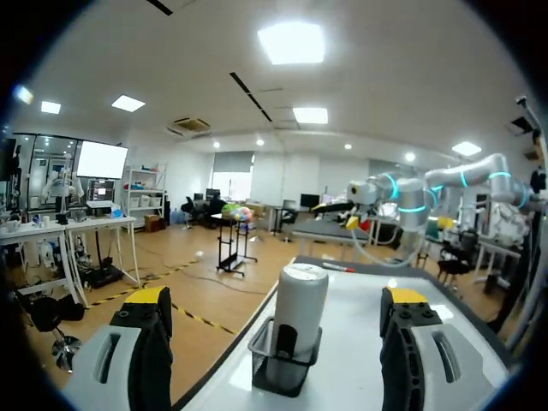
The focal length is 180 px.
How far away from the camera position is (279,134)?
395.4 centimetres

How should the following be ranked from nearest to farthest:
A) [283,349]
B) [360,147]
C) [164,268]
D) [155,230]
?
[283,349]
[164,268]
[155,230]
[360,147]

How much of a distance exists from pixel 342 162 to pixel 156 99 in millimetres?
4752

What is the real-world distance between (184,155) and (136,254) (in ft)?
11.802

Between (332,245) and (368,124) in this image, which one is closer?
(368,124)

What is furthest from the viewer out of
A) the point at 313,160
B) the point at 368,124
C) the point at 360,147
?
the point at 313,160

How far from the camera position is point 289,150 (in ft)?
16.540

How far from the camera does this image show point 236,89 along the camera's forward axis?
2249 mm

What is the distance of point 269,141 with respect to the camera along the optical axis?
4.531 metres

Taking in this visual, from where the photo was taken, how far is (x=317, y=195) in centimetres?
478.3

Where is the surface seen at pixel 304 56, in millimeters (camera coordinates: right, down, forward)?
(280, -1666, 1402)

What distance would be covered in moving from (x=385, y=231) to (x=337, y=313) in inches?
184.69

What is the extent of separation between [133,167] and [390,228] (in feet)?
22.174

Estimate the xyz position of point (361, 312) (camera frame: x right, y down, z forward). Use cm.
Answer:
(21.6, 25.9, 38.2)

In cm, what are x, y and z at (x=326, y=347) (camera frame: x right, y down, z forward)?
(9.2, 25.7, 26.5)

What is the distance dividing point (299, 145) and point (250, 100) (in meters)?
2.323

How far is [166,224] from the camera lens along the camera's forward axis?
419.2 cm

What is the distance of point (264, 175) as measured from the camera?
5.199 meters

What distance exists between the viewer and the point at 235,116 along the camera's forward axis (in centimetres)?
321.8

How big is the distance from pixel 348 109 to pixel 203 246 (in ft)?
11.931

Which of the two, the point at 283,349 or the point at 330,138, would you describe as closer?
the point at 283,349

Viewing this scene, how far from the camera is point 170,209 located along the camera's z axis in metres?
4.602

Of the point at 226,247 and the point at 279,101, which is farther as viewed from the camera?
the point at 226,247
